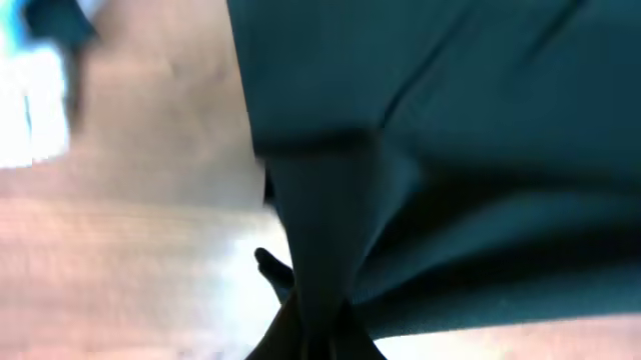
real distance the wooden worktop located at (131, 249) to the black garment located at (452, 119): 30.6 centimeters
the spot at pixel (439, 164) ↔ the spot at pixel (24, 148) distance: 30.3 centimeters
deeper object, the spot at pixel (293, 52) vs the wooden worktop located at (131, 249): the wooden worktop located at (131, 249)
estimated depth of the black garment located at (452, 119): 27.4 centimeters
the spot at pixel (24, 148) or the spot at pixel (205, 187) farther away: the spot at pixel (205, 187)
camera depth of the spot at pixel (482, 51): 25.9 centimeters
depth at the spot at pixel (599, 58): 26.1 centimeters
the spot at pixel (186, 169) z distance from camera: 27.4 centimeters
